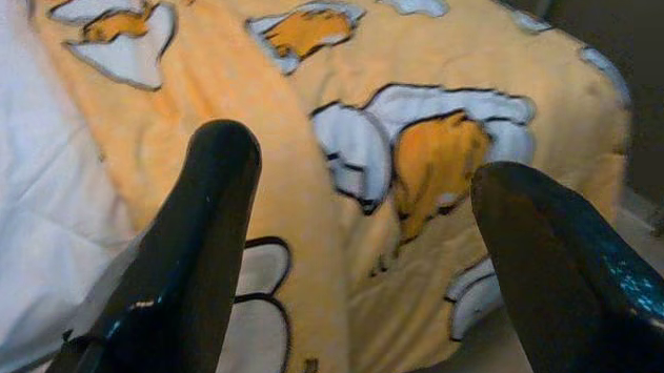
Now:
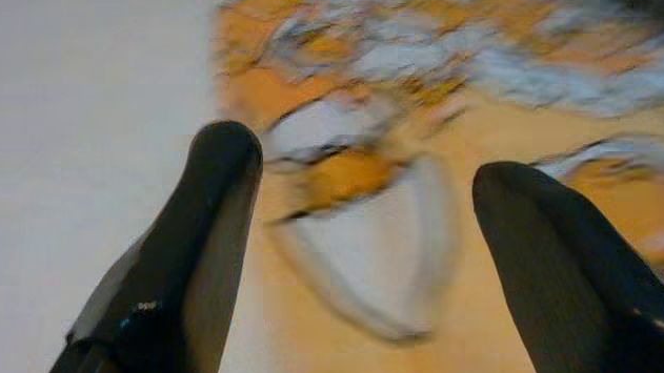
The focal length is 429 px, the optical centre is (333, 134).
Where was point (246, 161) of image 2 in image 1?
on the gripper
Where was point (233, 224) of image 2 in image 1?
on the gripper
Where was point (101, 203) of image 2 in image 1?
out of view
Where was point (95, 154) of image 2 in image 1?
out of view
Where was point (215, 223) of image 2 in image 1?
on the gripper
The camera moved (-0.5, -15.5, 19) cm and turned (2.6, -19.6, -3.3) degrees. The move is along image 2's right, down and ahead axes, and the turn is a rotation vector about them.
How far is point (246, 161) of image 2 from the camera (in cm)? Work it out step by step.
In image 1: it moves with the camera, so can't triangulate
Depth ≈ 9.2 cm
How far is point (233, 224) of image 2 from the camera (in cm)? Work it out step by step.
In image 1: it moves with the camera, so can't triangulate
Depth ≈ 8.2 cm
